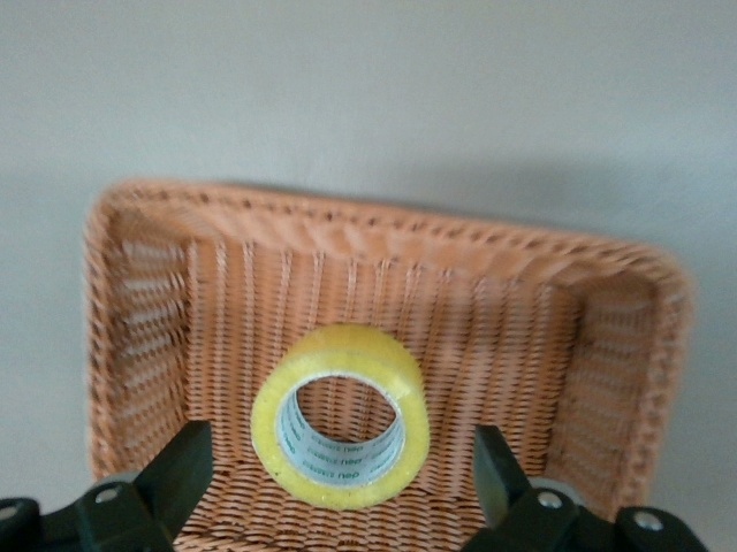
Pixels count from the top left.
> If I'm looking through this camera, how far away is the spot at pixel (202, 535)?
roughly 31.3 cm
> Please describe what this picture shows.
The picture shows a roll of yellowish tape inside a woven, orange-brown rectangular basket on a pale surface, with two dark gripper fingers visible at the bottom.
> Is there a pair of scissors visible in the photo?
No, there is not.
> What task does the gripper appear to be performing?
The gripper appears to be picking up a roll of tape from a basket or placing it there.
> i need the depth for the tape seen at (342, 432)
roughly 34.8 cm
